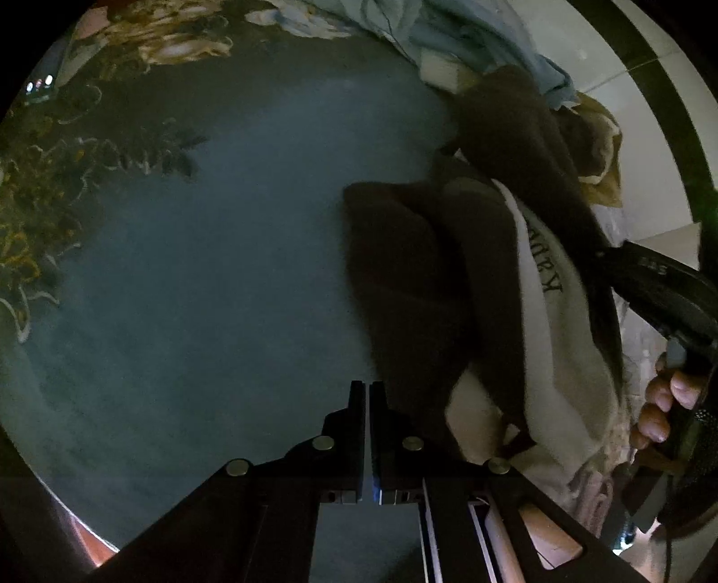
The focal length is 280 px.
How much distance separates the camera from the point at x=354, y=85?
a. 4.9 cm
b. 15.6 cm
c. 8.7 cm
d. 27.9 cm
d
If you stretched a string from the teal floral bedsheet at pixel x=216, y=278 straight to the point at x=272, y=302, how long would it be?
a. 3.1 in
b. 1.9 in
b
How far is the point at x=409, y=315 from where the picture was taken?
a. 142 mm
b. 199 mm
b
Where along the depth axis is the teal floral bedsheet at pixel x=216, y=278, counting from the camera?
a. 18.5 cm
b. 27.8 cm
a
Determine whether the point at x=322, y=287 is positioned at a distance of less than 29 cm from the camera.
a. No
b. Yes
b
